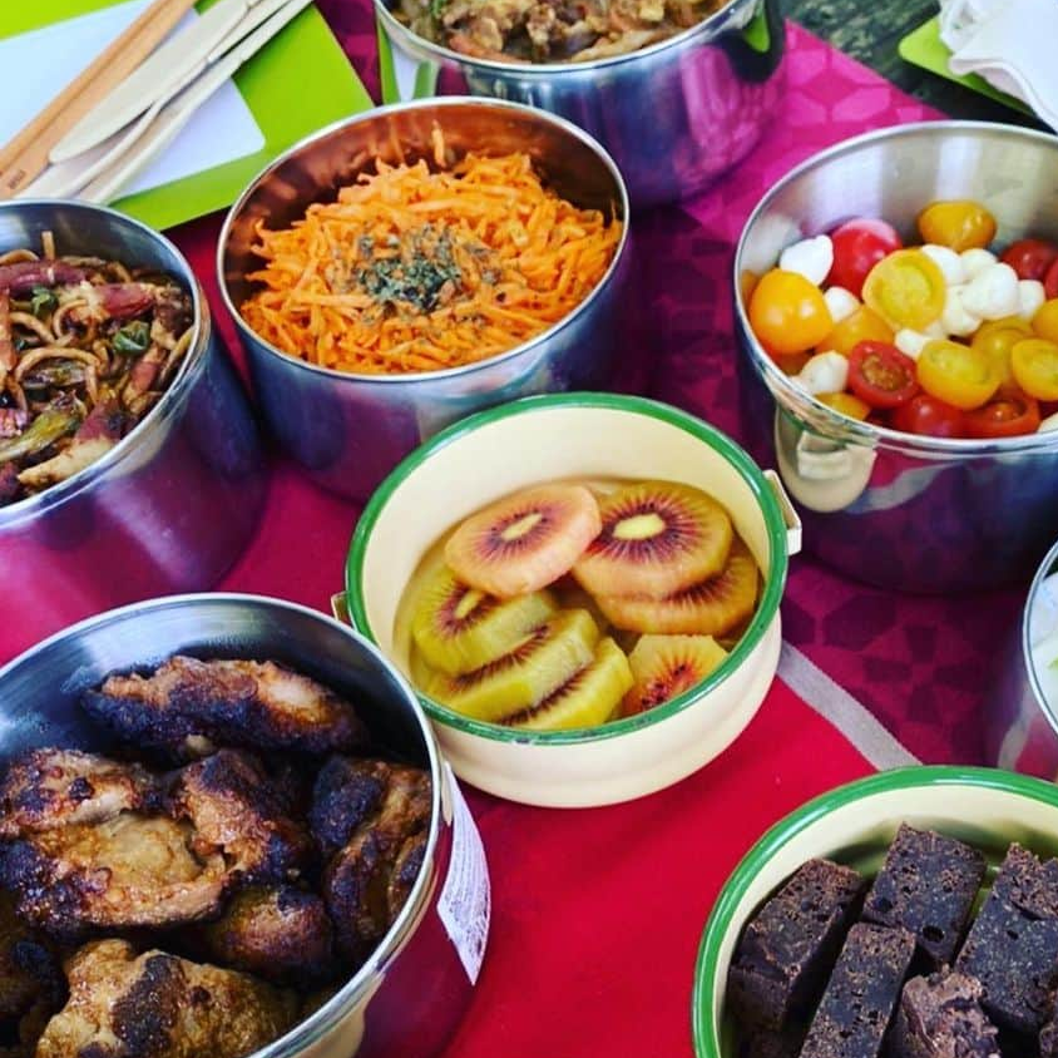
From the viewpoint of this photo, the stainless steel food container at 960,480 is 21.9in away.
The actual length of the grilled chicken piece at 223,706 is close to 2.9in.
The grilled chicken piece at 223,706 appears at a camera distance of 21.0in.
